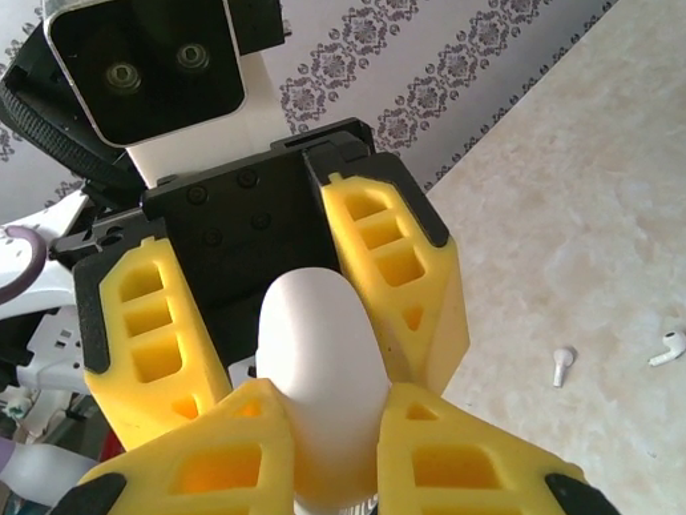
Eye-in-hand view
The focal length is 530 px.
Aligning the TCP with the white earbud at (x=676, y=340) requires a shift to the right.
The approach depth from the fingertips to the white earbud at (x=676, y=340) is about 23.7 centimetres.
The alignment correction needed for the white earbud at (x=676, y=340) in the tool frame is 25.4 centimetres to the right and 17.6 centimetres down.
